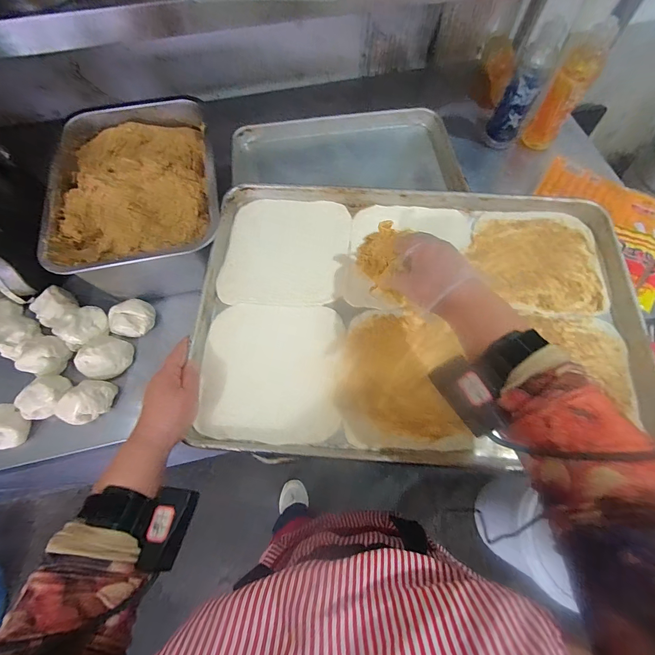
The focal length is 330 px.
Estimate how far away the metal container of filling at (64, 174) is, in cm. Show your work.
Opposite edges: (128, 103), (128, 296)
Real size ≈ 34.9 cm
Size in pixels = 296 − 103 = 193 px
Depth = focal length × real size / size in pixels = 330 × 34.9 / 193 = 59.7 cm
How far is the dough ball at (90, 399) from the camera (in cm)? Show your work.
Opposite edges: (59, 419), (114, 383)
Real size ≈ 10.3 cm
Size in pixels = √((114 − 59)² + (419 − 383)²) = 66 px
Depth = focal length × real size / size in pixels = 330 × 10.3 / 66 = 51.5 cm
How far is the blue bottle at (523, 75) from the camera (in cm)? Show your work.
Opposite edges: (559, 16), (493, 148)
Real size ≈ 30.8 cm
Size in pixels = √((559 − 493)² + (148 − 16)²) = 148 px
Depth = focal length × real size / size in pixels = 330 × 30.8 / 148 = 68.7 cm
